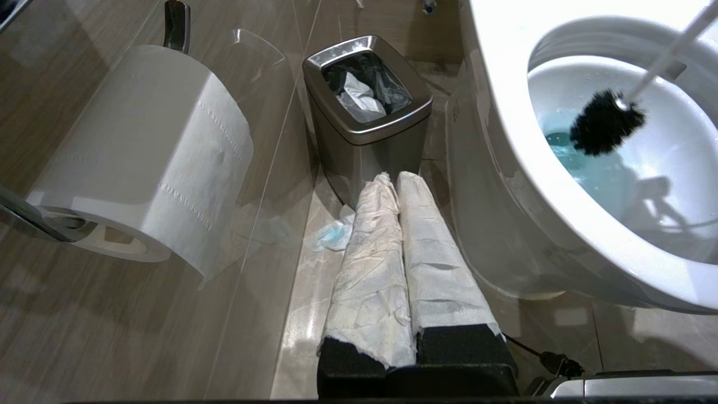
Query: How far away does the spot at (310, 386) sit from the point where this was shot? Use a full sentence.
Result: From the viewpoint of this photo, the spot at (310, 386) is 68.9 centimetres away.
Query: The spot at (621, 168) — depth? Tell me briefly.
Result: The depth at the spot at (621, 168) is 57.4 centimetres.
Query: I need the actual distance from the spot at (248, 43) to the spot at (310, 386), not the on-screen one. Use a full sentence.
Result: The distance separating the spot at (248, 43) and the spot at (310, 386) is roughly 60.4 centimetres.
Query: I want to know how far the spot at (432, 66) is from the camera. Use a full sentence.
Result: The spot at (432, 66) appears at a camera distance of 121.4 centimetres.
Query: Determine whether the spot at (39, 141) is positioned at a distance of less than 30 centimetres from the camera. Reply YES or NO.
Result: YES.
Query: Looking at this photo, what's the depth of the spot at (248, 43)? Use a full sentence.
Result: The distance between the lens and the spot at (248, 43) is 46.0 centimetres.
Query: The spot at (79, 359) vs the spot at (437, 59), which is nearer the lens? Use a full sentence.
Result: Out of the spot at (79, 359) and the spot at (437, 59), closest to the camera is the spot at (79, 359).
